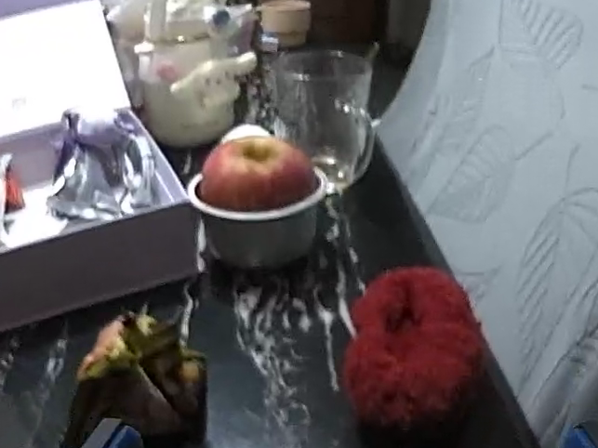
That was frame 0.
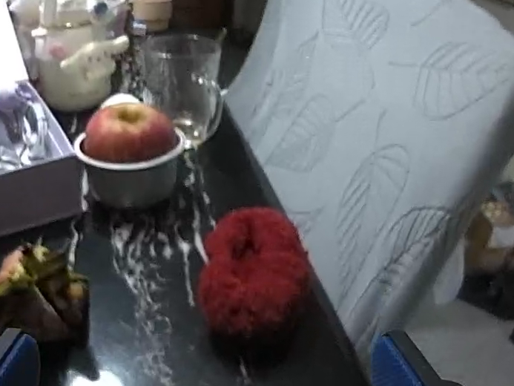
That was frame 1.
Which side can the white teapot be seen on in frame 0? left
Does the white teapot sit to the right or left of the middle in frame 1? left
